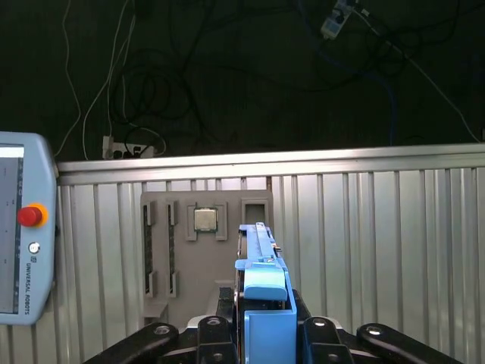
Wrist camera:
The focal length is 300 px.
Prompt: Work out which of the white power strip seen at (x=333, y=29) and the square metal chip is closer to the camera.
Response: the square metal chip

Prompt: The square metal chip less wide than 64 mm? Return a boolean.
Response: true

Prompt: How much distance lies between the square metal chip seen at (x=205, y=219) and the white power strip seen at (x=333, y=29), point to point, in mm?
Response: 1175 mm

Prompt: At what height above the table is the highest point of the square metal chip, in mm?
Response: 21 mm

